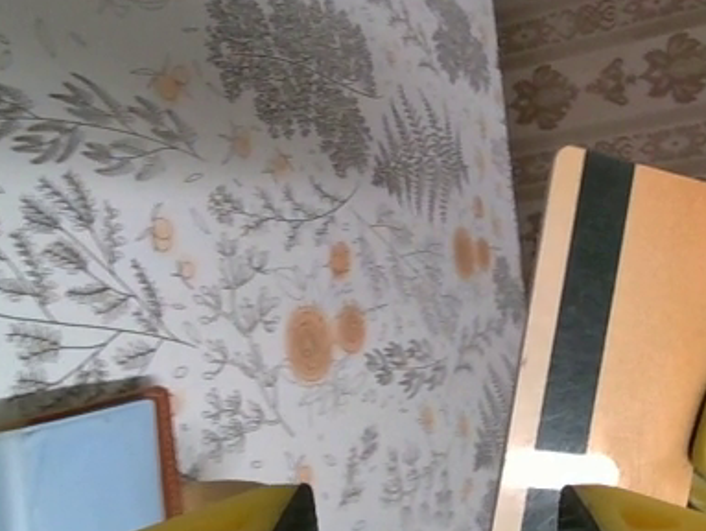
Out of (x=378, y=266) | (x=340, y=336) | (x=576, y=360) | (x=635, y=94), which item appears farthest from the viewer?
(x=635, y=94)

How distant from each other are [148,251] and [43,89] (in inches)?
2.72

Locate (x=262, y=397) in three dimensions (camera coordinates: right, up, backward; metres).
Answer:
(-0.041, -0.060, -0.335)

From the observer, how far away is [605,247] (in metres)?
0.11

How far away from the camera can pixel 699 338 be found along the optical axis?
0.410ft

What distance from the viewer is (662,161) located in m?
0.66

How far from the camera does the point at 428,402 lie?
474mm

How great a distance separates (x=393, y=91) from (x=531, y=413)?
1.313ft

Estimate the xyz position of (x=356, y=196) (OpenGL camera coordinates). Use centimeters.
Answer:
(0.3, 4.1, -42.6)

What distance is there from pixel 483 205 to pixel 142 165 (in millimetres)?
368

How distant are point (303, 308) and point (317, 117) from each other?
4.28 inches

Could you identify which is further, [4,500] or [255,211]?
[255,211]

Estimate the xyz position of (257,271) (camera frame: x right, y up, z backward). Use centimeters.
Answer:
(-4.4, -0.3, -34.2)

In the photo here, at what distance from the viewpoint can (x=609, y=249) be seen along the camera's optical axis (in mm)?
109

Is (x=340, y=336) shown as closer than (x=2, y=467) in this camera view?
No

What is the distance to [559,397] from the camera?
109 mm

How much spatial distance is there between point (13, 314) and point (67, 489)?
0.189 ft

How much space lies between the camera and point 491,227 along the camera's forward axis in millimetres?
610

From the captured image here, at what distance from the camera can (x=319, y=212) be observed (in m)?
0.39

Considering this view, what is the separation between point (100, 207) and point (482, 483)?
37.3 cm

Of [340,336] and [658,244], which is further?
[340,336]

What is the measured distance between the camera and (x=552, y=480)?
11.1 centimetres

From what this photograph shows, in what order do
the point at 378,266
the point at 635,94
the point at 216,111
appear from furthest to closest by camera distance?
the point at 635,94 > the point at 378,266 > the point at 216,111
